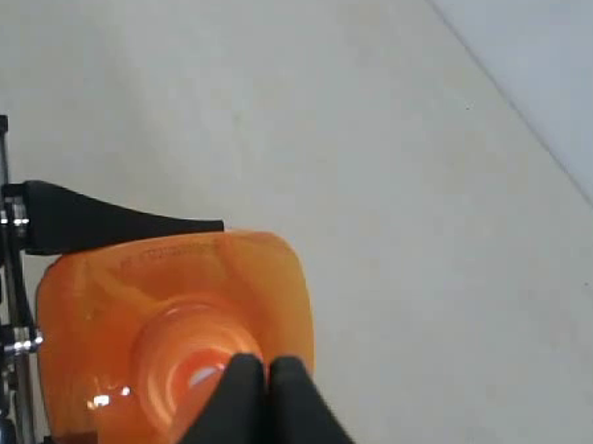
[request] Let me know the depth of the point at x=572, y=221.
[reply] It's about 18.6 in away.
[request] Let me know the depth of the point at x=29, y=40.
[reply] It's about 17.2 in away.
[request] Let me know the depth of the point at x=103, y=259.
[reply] It's about 8.0 in away.
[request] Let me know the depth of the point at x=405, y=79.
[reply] It's about 19.8 in away.
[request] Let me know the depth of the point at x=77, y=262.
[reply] It's about 8.1 in away.
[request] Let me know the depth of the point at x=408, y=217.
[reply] It's about 17.7 in away.
